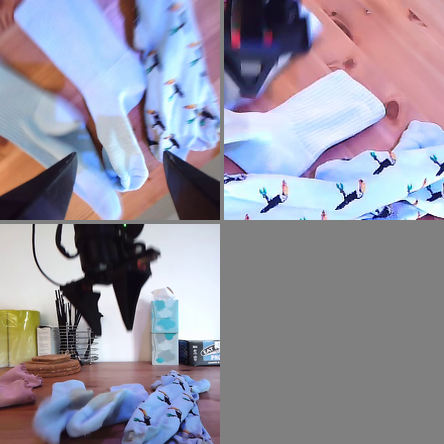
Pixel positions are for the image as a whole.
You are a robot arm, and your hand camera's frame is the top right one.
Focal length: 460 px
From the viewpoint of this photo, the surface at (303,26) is 0.243 metres away.
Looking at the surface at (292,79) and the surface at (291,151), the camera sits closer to the surface at (291,151).
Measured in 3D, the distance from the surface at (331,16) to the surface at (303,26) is 0.284 metres.
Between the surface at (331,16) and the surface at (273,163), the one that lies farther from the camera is the surface at (331,16).
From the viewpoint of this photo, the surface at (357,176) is 0.372 metres away.
